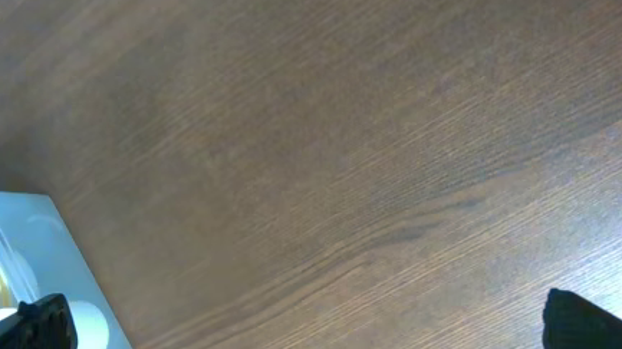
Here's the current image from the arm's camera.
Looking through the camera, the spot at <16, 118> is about 44 cm away.
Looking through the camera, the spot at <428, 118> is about 37 cm away.
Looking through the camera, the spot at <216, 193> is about 40 cm away.
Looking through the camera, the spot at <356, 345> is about 38 cm away.
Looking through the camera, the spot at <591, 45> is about 35 cm away.
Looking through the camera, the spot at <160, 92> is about 41 cm away.
